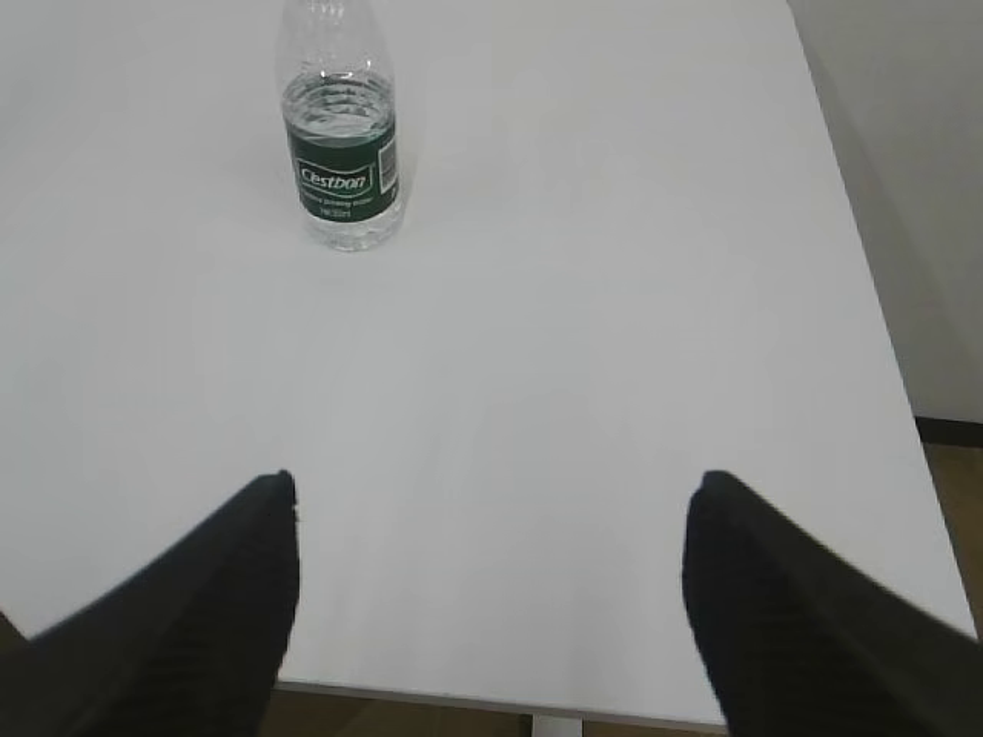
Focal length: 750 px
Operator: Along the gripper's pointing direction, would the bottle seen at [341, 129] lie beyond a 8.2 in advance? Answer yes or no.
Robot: Yes.
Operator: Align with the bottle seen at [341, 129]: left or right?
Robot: Left.
